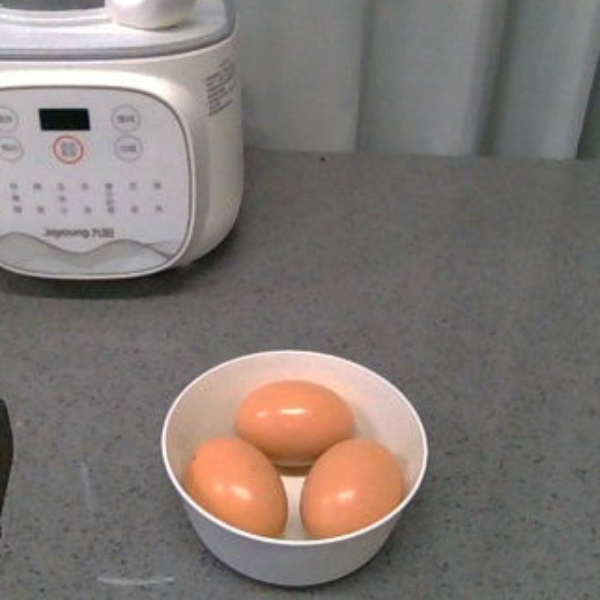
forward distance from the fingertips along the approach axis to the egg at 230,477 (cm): 15.3
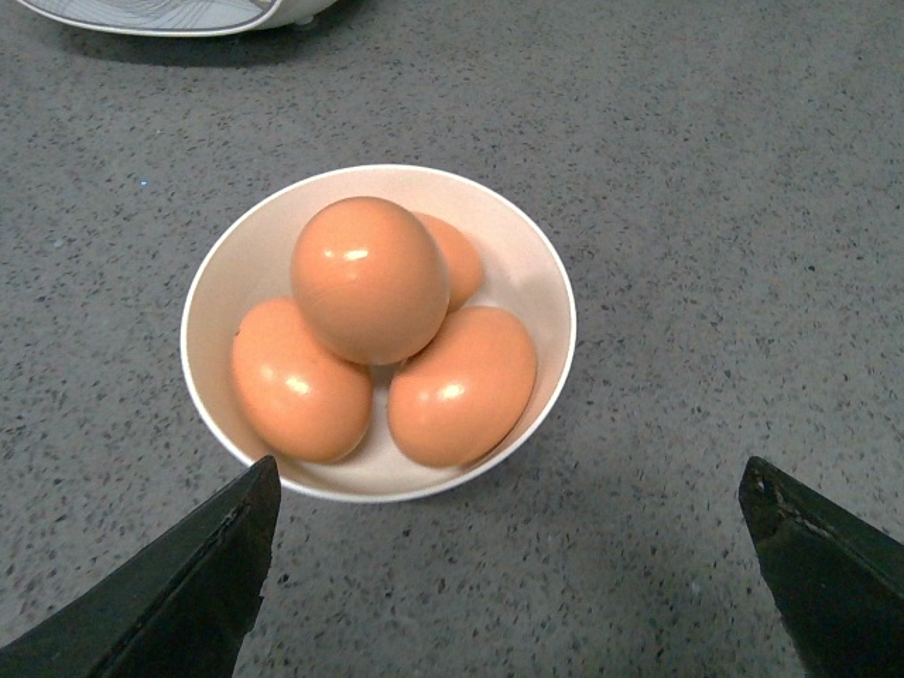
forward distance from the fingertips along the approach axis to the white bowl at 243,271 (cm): 9.7
